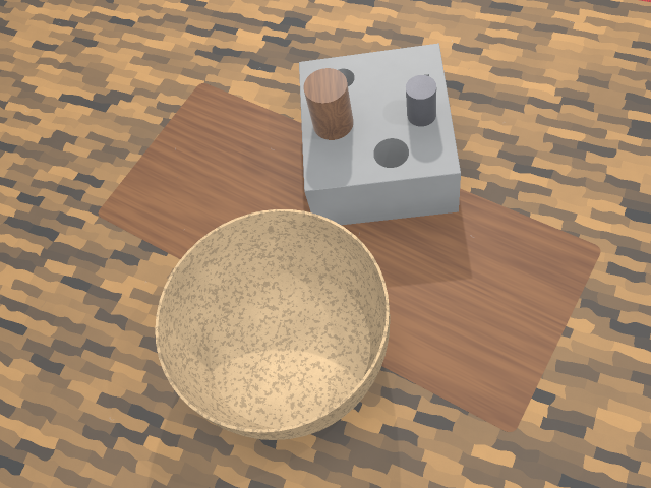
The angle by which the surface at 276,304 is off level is 0 degrees.
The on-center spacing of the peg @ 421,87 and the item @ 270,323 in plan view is 9.8 inches.
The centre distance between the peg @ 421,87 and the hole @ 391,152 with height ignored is 2.1 inches.
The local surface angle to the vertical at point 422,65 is 90 degrees.
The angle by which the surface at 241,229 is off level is 88 degrees.
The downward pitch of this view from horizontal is 62 degrees.
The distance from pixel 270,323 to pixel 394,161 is 8.0 inches.
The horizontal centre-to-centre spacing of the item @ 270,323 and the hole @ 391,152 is 7.7 inches.
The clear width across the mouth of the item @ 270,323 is 7.6 inches.
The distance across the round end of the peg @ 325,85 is 1.6 inches.
